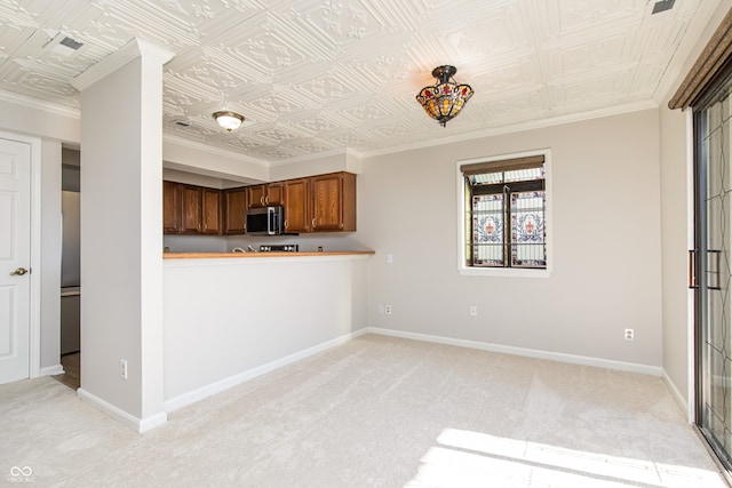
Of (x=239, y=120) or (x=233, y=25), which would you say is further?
(x=239, y=120)

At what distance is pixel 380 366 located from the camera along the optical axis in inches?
138

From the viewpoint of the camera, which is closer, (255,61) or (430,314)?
(255,61)

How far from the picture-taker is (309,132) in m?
4.03

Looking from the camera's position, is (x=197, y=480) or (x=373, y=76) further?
(x=373, y=76)

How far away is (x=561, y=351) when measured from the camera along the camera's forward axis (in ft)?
11.9

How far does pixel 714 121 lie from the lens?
2076 mm

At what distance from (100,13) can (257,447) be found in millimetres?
2543

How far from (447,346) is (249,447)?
263 centimetres

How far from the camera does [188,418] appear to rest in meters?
2.44

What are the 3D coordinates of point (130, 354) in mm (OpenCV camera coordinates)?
(-1505, 710, 2354)

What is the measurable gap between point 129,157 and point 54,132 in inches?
58.4

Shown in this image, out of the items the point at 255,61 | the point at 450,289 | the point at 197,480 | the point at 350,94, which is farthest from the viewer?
the point at 450,289

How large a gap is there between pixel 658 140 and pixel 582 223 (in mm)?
904

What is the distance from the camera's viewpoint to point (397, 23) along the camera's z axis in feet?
6.89

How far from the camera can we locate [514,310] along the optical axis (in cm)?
390

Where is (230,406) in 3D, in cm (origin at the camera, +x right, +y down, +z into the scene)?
(-97, 116, 263)

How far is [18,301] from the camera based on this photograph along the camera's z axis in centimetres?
317

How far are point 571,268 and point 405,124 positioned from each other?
2190mm

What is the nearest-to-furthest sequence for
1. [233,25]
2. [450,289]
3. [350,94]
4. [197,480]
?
1. [197,480]
2. [233,25]
3. [350,94]
4. [450,289]

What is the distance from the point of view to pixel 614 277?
3.40 m

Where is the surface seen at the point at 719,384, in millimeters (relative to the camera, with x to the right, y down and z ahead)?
(1966, 781, 2041)

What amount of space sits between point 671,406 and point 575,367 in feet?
2.85
